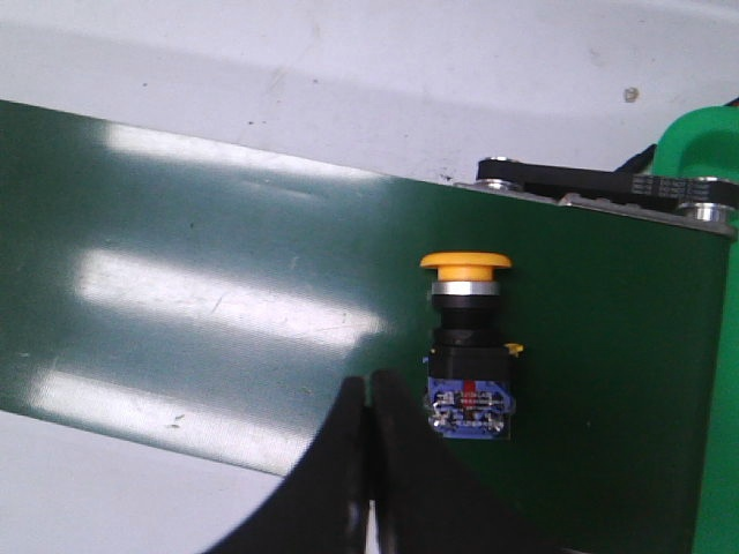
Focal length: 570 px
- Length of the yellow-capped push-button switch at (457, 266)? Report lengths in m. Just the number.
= 0.040
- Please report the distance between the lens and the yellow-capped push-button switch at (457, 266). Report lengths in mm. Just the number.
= 248
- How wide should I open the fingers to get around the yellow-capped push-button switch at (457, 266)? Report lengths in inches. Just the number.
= 0.5
